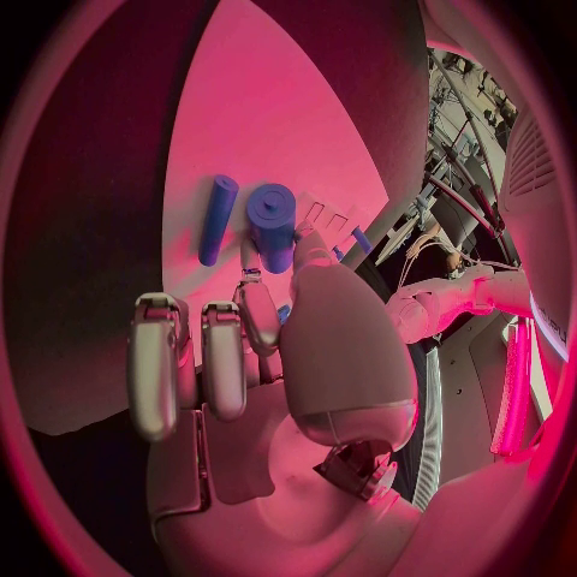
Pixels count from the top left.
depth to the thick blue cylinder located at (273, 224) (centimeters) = 10.3
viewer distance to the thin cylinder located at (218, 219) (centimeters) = 8.5
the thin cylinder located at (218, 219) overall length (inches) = 2.0
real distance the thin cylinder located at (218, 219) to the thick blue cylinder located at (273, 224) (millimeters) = 36
